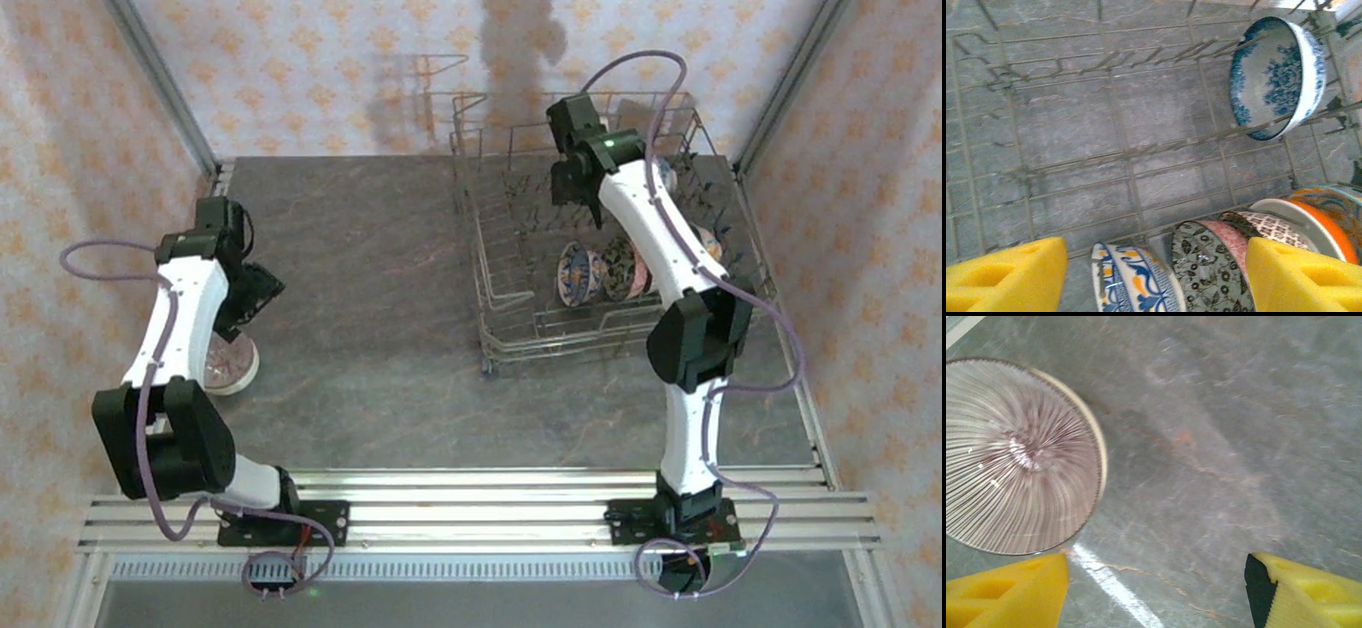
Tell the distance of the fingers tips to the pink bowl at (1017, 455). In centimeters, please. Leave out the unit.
13.9

